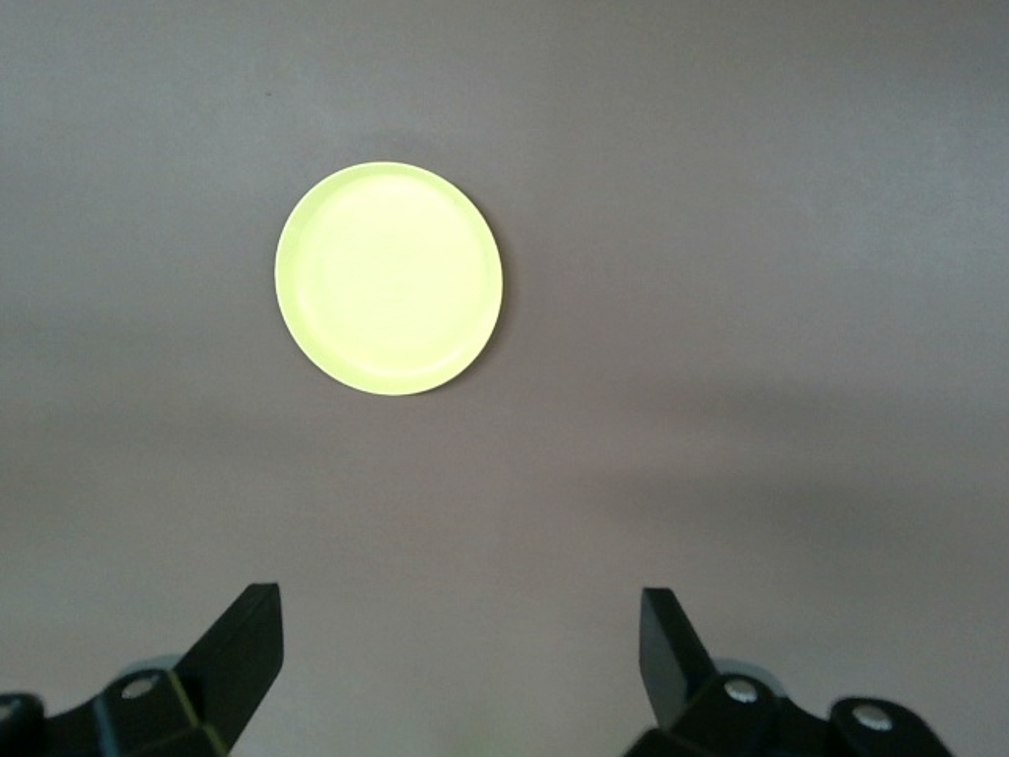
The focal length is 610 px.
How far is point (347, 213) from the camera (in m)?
0.492
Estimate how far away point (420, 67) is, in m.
0.466
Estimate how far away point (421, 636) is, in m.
0.580
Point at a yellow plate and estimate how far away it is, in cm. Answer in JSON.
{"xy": [387, 253], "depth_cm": 49.8}
